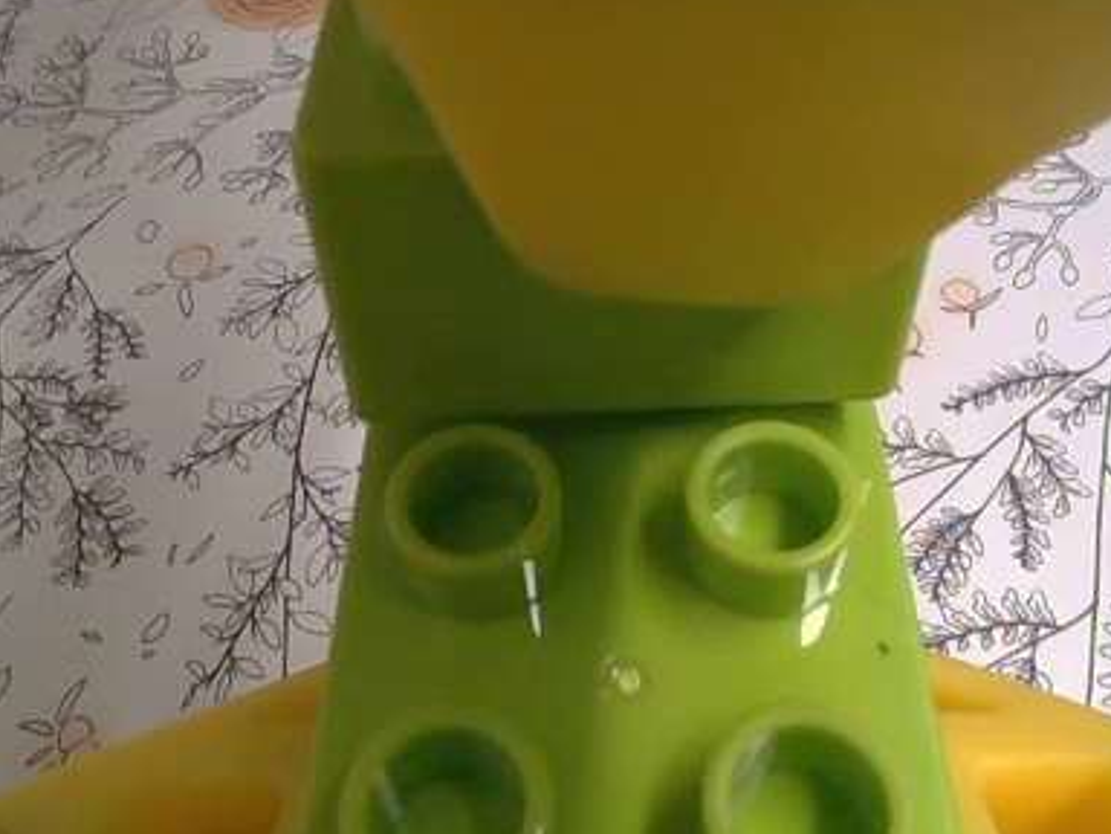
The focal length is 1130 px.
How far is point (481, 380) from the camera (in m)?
0.06
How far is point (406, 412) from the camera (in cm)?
6.5
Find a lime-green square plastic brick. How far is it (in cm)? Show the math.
Position in the image: (629, 739)
Endpoints: (328, 693), (927, 693)
Size in the image = 927 - 328 = 599 px
Actual size ~ 3.0 cm
Depth = focal length * actual size / size in the image = 1130 * 3.0 / 599 = 5.7 cm
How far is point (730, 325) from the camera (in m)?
0.06
